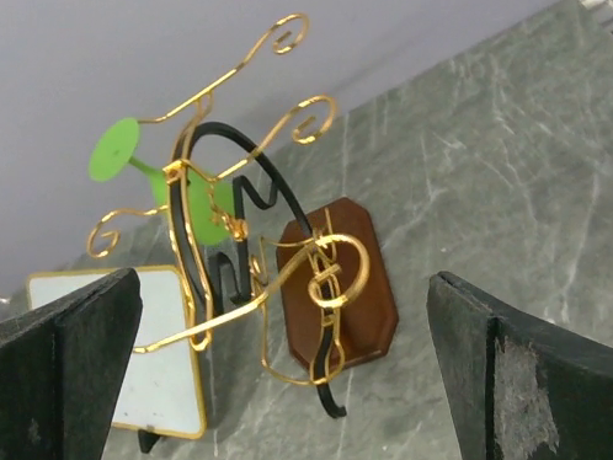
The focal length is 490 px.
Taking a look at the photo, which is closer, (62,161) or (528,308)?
(528,308)

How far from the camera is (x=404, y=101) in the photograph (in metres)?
0.670

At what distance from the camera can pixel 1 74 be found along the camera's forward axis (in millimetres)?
574

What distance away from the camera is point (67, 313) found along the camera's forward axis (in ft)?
0.333

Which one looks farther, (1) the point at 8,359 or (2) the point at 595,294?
(2) the point at 595,294

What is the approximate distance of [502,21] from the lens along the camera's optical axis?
631 millimetres

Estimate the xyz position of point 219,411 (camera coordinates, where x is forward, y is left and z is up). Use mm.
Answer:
(603, 108, -226)

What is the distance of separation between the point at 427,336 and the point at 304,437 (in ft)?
0.575

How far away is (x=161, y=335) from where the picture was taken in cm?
58.3

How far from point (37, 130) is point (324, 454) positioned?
558 millimetres

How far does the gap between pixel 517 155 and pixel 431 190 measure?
104 mm

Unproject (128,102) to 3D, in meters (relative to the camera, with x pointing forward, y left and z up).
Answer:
(0.644, 0.239, 0.171)

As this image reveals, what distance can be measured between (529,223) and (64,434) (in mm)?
503

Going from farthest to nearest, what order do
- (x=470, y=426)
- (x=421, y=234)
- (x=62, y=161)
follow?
1. (x=62, y=161)
2. (x=421, y=234)
3. (x=470, y=426)

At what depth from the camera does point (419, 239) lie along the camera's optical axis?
568mm

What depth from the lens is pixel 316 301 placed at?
54.3cm

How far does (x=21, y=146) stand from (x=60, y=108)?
0.098 meters

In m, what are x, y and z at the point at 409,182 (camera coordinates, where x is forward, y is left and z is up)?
(0.609, -0.129, 0.060)

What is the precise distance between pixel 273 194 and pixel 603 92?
0.384 metres

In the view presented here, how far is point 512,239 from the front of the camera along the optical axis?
0.512 metres

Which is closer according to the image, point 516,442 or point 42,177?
point 516,442

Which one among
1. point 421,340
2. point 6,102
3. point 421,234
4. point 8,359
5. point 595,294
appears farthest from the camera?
point 6,102

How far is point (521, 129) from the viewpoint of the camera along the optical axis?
0.563m
